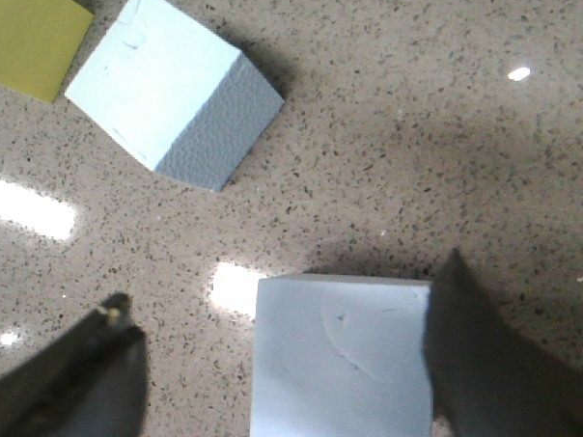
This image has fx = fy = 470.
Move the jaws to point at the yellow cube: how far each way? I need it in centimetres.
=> Slide 13.3cm left and 6.4cm up.
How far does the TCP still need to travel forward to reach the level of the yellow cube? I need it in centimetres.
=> Still 16.9cm.
